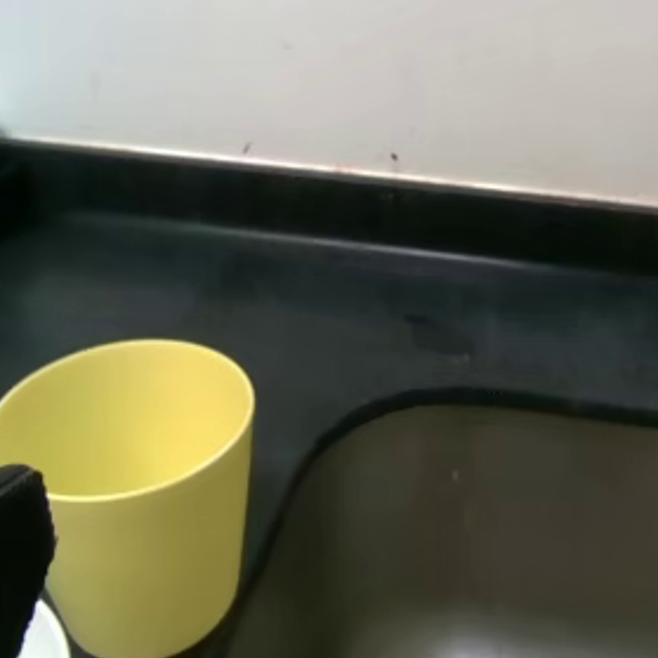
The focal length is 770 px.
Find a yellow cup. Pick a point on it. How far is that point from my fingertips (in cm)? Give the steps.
Where the fingertips would meet: pixel (431, 487), depth ≈ 9.8 cm
Yellow cup: pixel (126, 420), depth ≈ 26.9 cm
Ahead = object depth - fingertip depth = 26.9 - 9.8 = 17.1 cm
Right of the fingertips ≈ -10.6 cm
Down from the fingertips ≈ 2.8 cm
Distance = √(ahead² + right² + down²) = √(17.1² + (-10.6)² + 2.8²) = 20.3 cm
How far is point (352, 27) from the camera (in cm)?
47.0
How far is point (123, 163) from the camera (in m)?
0.512
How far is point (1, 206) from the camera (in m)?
0.497
